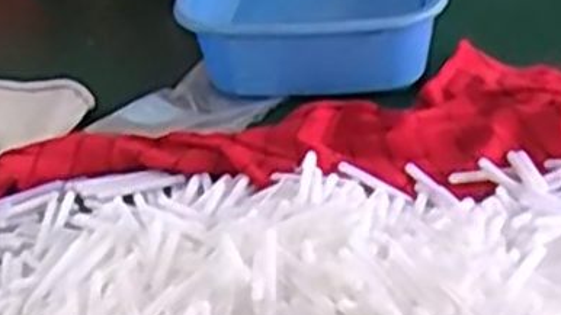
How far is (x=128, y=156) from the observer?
0.700 m

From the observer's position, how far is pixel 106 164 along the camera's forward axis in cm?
70.2

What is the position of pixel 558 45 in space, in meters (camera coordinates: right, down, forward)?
(0.297, -0.119, 1.083)

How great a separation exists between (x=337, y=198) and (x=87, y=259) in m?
0.148

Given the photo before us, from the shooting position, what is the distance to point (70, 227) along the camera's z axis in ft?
2.175

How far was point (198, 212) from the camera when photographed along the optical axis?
2.108 feet

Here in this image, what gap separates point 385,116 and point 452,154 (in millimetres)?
59

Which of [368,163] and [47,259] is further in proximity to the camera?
[368,163]

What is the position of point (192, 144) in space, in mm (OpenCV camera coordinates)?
(-59, -9, 699)

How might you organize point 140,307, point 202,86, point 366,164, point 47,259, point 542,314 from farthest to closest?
1. point 202,86
2. point 366,164
3. point 47,259
4. point 140,307
5. point 542,314

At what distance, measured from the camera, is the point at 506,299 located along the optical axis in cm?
49.5

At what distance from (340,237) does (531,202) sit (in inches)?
5.19

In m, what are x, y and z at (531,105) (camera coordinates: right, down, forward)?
(0.170, -0.035, 0.691)

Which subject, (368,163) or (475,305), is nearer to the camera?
(475,305)

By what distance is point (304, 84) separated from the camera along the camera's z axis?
76.7 cm

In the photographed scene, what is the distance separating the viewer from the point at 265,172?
2.240ft

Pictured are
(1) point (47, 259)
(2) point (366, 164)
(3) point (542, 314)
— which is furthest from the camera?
(2) point (366, 164)

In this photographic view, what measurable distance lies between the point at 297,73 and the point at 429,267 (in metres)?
0.272

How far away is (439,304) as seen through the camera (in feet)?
1.637

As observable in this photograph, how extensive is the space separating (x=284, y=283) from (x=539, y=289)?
131 mm

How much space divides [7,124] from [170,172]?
15.7 cm

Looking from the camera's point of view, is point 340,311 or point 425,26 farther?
point 425,26

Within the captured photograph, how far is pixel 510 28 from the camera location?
1077 millimetres
